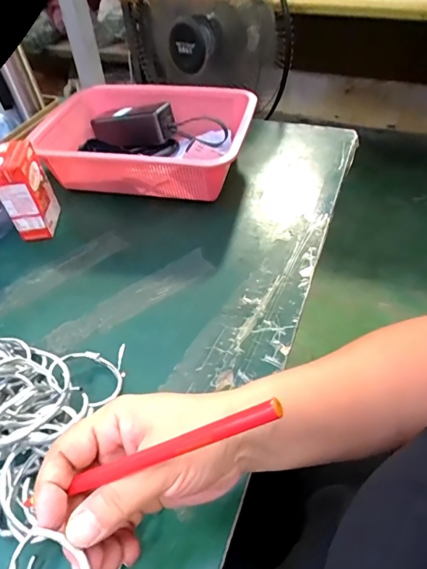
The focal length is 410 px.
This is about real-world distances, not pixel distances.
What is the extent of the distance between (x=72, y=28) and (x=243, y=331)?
0.530 m

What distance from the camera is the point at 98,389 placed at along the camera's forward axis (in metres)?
0.383

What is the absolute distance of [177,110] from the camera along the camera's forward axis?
0.658 metres

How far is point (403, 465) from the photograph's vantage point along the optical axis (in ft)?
0.751

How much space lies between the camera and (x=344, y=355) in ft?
1.030

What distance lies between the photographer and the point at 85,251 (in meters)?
0.514

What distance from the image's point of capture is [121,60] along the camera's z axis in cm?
168.2

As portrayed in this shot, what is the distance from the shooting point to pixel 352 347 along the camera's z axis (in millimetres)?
322

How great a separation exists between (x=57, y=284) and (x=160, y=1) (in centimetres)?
64.0

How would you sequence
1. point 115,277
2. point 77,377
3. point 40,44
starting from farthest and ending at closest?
point 40,44 → point 115,277 → point 77,377

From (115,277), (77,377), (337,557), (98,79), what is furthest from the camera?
(98,79)

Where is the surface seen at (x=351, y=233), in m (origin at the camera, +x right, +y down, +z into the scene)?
(0.523, -0.194, 1.539)

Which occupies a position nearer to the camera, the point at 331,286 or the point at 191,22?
the point at 191,22

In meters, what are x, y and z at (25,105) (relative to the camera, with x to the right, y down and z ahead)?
(-0.308, -0.294, 0.665)

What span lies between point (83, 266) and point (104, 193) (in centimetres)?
14.8

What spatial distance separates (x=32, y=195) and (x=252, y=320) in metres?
0.306

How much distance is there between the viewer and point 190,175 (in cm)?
51.5

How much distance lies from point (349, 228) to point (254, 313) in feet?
4.015

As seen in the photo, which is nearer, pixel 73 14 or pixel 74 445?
pixel 74 445

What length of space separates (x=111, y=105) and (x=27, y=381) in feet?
1.577

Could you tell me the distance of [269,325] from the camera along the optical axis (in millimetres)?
418

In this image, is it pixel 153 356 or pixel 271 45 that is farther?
pixel 271 45

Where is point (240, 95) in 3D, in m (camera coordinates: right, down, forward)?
(0.040, -0.275, 0.592)
